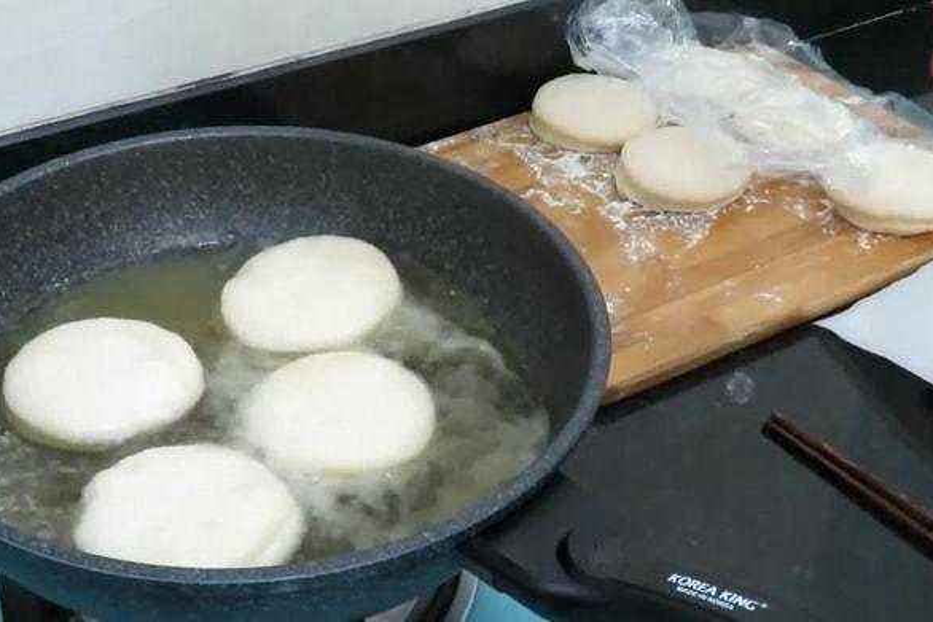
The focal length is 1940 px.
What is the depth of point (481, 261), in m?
0.918
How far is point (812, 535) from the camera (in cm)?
88.6
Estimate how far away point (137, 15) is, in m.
0.956
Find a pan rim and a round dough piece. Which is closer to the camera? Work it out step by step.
Pan rim: at (236, 578), depth ≈ 68.4 cm
Round dough piece: at (190, 511), depth ≈ 78.6 cm
Depths: 68.4 < 78.6
Closer to the camera: pan rim
